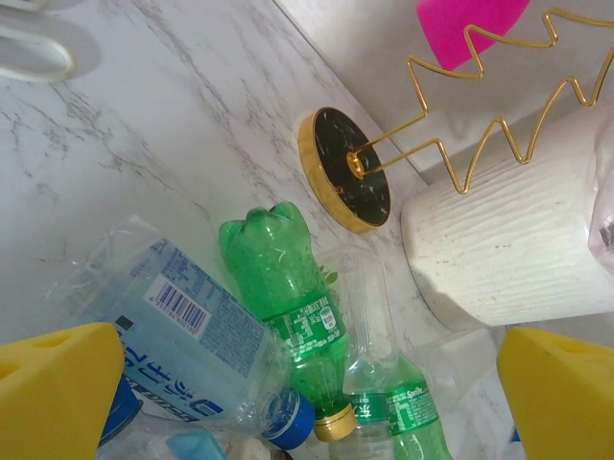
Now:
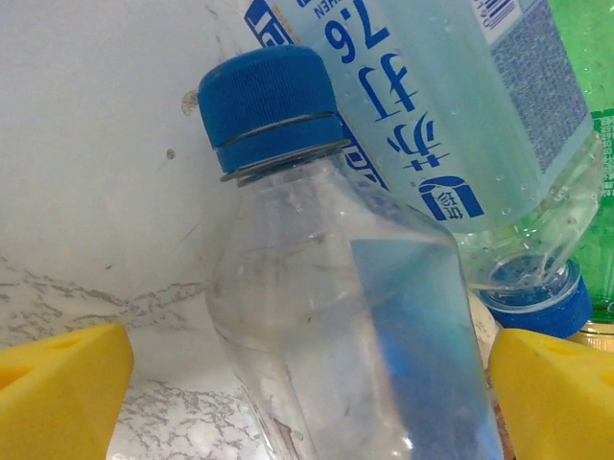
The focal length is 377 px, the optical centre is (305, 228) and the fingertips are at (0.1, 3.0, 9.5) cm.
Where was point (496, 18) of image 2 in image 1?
[198, 326]
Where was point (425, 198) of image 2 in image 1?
[194, 409]
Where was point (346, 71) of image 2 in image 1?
[132, 369]
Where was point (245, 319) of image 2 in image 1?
out of view
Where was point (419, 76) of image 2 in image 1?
[168, 366]
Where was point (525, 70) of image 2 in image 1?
[220, 338]
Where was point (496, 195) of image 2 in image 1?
[225, 401]
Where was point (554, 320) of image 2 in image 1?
[295, 433]
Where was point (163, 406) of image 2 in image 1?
out of view
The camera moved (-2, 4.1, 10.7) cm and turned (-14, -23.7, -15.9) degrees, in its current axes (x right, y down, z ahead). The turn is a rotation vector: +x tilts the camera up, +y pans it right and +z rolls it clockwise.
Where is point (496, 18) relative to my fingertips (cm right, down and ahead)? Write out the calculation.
Match in image 1: (198, 326)
Lens distortion: small
Corrected for the turn = (198, 326) rotated by (14, 23.7, 15.9) degrees = (348, 220)
Shift in y = 220 − 18 = 202 px
Pixels from centre = 220 − 228 = -8 px
Depth = (focal length × move down − pixels from centre × move ahead) / shift = (377 × 4.1 − (-8) × 10.7) / 202 = (1545.7 − (-85.6)) / 202 = 1631.3 / 202 = 8.1 cm
Right of the camera = (x − centre x) × depth / focal length = (496 − 305) × 8.1 / 377 = 4.1 cm
Down from the camera = (y − centre y) × depth / focal length = (18 − 228) × 8.1 / 377 = -4.5 cm
From the fingertips = (right, down, depth) − fingertips = (4.1, -4.5, 8.1) − (0.1, 3.0, 9.5) = (4.0, -7.5, -1.4) cm
Between the fingers? no
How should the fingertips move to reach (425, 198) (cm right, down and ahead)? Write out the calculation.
Match in image 1: (194, 409)
Lens distortion: small
Corrected for the turn = (194, 409) rotated by (14, 23.7, 15.9) degrees = (326, 288)
Shift in x = 326 − 425 = -99 px
Pixels from centre = 326 − 305 = 21 px
Depth = (focal length × move right − pixels from centre × move ahead) / shift = (377 × (-2) − 21 × 10.7) / (-99) = (-754 − 224.7) / (-99) = -978.7 / (-99) = 9.9 cm
Right of the camera = (x − centre x) × depth / focal length = (425 − 305) × 9.9 / 377 = 3.2 cm
Down from the camera = (y − centre y) × depth / focal length = (198 − 228) × 9.9 / 377 = -0.8 cm
From the fingertips = (right, down, depth) − fingertips = (3.2, -0.8, 9.9) − (0.1, 3.0, 9.5) = (3.1, -3.8, 0.4) cm
Between the fingers? no
